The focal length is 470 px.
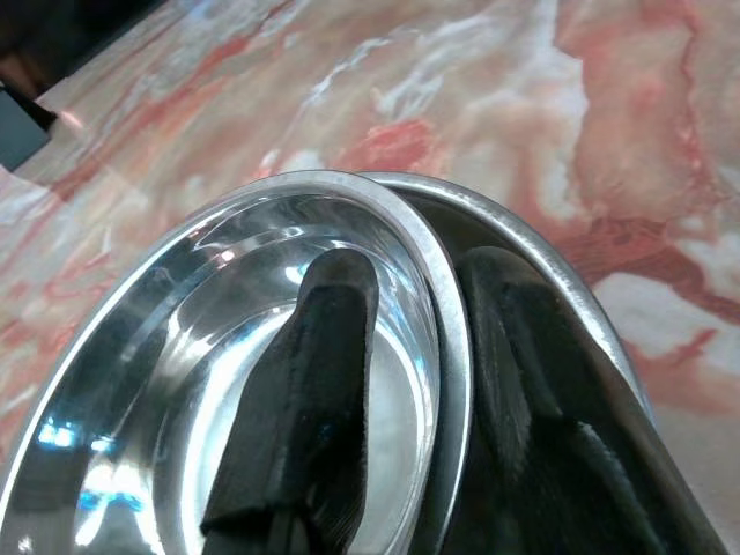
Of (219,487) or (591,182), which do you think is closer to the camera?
(219,487)

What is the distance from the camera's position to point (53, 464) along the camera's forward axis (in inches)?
5.79

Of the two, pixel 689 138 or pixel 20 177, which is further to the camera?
pixel 20 177

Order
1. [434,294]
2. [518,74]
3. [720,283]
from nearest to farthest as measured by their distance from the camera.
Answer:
[434,294]
[720,283]
[518,74]

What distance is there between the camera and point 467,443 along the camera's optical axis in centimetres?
7.1

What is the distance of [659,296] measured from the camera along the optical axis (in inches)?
4.93

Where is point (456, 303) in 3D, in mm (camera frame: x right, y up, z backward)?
(16, -6, -86)

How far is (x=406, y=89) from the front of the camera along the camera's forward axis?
9.66 inches

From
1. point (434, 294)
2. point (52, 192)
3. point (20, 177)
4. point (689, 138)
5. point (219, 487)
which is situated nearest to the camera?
point (219, 487)

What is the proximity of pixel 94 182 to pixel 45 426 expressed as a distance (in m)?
0.331

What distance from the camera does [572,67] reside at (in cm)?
19.5

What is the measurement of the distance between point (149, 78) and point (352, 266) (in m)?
0.551

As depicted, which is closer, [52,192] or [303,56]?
[303,56]

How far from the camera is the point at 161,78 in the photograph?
0.507m

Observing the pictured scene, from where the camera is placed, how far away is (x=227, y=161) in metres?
0.301

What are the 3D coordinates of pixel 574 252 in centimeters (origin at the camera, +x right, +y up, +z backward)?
(6.5, 0.6, -14.6)

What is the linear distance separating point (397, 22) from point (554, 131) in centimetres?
16.5

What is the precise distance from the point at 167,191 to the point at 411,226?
266 mm

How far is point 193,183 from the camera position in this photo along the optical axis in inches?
12.10

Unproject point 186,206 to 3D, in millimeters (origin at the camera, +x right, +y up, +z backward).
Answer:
(-113, 40, -291)

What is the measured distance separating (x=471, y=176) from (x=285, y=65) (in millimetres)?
223

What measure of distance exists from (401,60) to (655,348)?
21.0cm

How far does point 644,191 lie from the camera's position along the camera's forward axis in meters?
0.147
